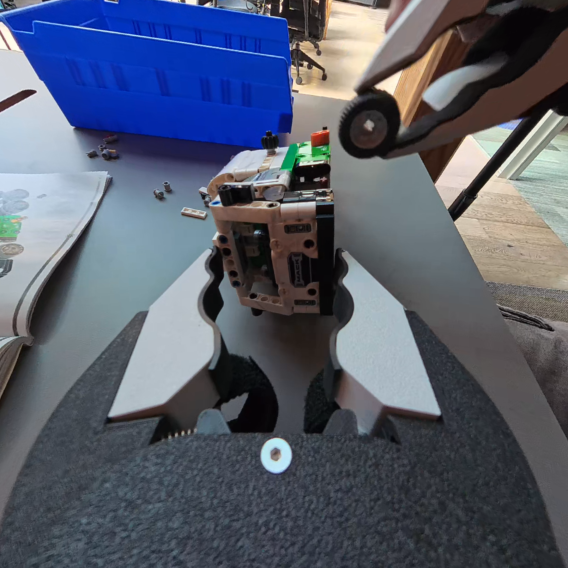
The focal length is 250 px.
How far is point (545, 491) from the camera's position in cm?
15.2

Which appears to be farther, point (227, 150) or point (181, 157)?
point (227, 150)

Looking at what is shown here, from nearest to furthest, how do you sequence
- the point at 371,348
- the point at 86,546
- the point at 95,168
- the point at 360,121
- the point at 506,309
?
the point at 86,546, the point at 371,348, the point at 360,121, the point at 95,168, the point at 506,309

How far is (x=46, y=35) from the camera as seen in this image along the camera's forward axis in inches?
9.52

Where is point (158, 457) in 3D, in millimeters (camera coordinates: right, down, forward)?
(-24, 34, 50)

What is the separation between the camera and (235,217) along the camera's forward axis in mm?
121

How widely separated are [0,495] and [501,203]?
2.329m

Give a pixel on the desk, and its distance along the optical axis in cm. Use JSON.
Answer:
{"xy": [387, 225], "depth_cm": 28.0}

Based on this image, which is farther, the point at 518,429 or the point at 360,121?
the point at 518,429

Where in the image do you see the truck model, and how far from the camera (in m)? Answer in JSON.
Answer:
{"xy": [272, 234], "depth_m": 0.120}

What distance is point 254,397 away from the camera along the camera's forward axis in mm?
157

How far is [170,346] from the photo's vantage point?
7.8cm

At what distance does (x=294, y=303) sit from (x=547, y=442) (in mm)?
187

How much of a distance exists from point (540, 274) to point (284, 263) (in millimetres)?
1784

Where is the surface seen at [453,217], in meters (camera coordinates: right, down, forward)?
(0.420, -0.167, 0.636)

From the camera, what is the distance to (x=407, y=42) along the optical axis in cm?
10.6

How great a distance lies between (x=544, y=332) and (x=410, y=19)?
18.46 inches

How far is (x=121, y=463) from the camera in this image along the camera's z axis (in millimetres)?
50

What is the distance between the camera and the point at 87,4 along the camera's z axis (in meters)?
0.337
